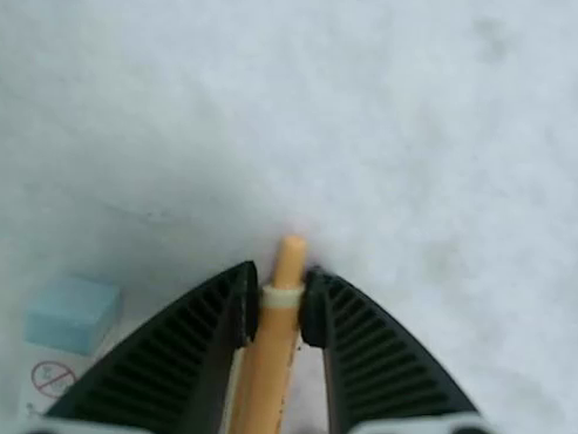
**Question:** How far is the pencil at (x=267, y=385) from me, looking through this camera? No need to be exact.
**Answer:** 5 inches

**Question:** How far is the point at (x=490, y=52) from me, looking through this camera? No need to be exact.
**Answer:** 5 inches

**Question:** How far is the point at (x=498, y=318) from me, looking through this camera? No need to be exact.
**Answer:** 6 inches

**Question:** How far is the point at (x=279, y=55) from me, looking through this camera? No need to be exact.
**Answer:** 5 inches

